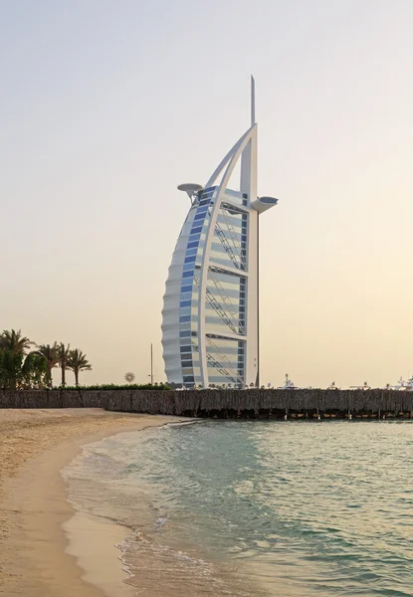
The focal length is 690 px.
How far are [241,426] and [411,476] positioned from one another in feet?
117

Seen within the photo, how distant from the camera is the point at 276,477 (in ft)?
75.8

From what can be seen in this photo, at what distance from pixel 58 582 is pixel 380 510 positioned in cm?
1053

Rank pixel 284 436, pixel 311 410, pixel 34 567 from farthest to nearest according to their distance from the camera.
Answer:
pixel 311 410
pixel 284 436
pixel 34 567

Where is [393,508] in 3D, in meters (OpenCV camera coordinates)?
(4.58, 5.15, 16.88)

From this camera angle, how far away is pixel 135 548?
1091 centimetres

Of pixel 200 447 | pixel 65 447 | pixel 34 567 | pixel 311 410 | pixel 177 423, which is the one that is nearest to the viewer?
pixel 34 567

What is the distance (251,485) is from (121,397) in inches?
1951

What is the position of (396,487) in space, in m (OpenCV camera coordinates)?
(5.90, 5.85, 21.41)

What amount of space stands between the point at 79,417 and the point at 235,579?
48.2 m

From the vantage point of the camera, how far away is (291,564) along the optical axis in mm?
10906

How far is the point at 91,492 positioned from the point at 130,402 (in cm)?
5224

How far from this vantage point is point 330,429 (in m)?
58.4

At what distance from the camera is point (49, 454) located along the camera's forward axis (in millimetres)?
25547

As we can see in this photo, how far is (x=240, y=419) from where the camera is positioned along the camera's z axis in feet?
238

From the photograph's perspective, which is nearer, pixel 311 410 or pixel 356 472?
pixel 356 472

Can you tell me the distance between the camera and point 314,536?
1305cm

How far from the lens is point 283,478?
2288cm

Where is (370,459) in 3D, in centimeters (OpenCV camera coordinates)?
(751, 735, 3155)

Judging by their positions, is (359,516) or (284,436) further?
(284,436)

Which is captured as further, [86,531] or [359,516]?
[359,516]

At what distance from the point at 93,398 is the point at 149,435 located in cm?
2633

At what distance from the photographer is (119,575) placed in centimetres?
887
